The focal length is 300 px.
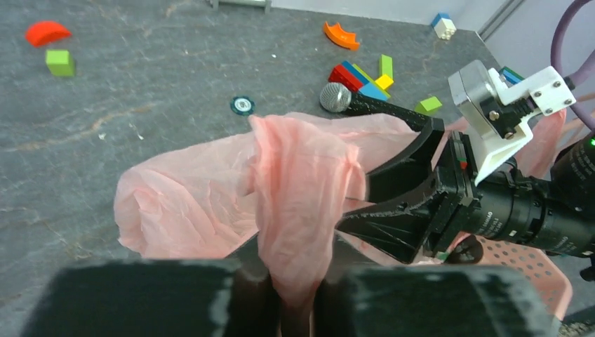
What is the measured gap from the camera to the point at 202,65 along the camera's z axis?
1.699 ft

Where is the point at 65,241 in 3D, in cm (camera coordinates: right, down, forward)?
(-26.8, 8.1, 34.1)

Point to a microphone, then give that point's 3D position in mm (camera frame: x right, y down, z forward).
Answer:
(336,97), at (57, -122, 512)

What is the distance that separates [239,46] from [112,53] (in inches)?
8.20

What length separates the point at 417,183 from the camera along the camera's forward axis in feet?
0.94

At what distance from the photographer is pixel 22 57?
430mm

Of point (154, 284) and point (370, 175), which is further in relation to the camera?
point (370, 175)

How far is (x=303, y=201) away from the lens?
7.5 cm

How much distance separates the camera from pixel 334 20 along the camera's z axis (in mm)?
690

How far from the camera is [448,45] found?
78.5cm

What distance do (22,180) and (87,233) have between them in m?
0.10

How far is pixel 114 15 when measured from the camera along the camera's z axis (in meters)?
0.52

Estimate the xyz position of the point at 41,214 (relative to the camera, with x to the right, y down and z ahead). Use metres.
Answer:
(-0.300, 0.051, 0.346)

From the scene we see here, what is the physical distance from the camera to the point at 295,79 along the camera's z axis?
56.4 cm

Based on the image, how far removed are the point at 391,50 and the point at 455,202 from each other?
0.58m

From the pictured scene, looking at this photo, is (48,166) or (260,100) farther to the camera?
(260,100)

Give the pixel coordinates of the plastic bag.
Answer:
[302, 190]

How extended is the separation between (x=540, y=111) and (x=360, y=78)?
0.41 metres
